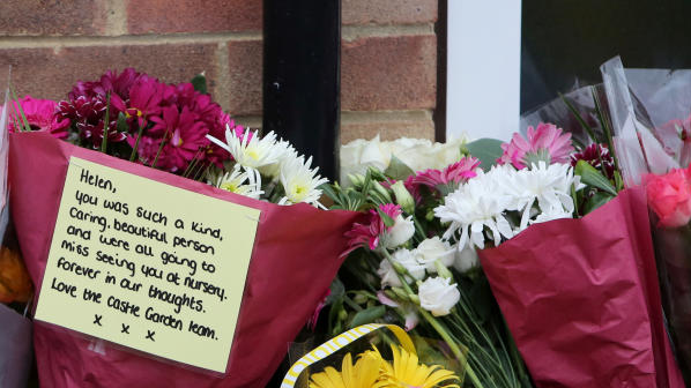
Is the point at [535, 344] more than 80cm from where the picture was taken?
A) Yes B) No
A

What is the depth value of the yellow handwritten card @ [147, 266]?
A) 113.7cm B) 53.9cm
A

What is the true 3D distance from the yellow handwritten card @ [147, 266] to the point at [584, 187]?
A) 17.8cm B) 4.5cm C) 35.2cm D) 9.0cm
C

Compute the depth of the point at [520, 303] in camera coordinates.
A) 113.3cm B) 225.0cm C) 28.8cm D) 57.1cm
A

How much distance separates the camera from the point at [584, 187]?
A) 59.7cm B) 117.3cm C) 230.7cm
B

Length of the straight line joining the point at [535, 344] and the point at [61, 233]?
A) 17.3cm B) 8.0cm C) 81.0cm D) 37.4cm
D

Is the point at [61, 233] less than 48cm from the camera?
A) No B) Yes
A

